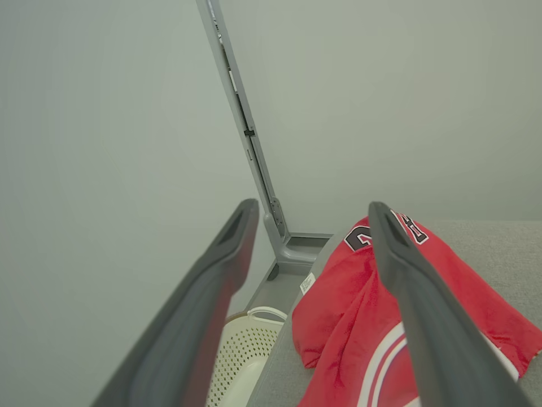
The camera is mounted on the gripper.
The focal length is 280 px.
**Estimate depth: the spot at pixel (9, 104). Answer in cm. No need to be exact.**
38 cm

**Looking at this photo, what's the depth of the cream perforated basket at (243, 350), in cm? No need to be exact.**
69 cm

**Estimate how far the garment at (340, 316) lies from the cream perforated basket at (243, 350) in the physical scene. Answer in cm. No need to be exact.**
49 cm

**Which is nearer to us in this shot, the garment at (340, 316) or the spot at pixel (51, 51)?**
The garment at (340, 316)

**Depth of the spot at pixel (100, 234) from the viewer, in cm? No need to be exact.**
48 cm

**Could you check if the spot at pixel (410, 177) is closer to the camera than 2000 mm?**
Yes

